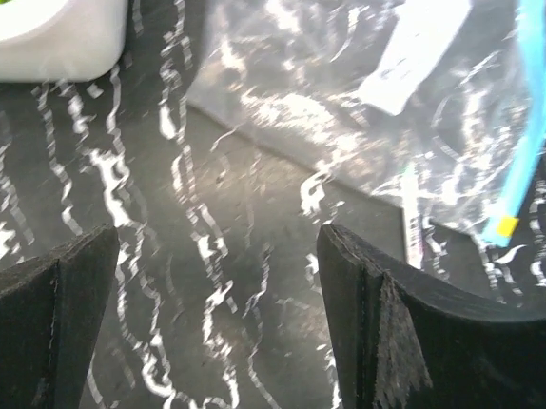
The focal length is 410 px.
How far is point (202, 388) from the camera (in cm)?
30.9
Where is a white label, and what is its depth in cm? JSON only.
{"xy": [433, 11], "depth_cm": 31.4}
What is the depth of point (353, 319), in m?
0.108
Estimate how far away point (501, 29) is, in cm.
29.8
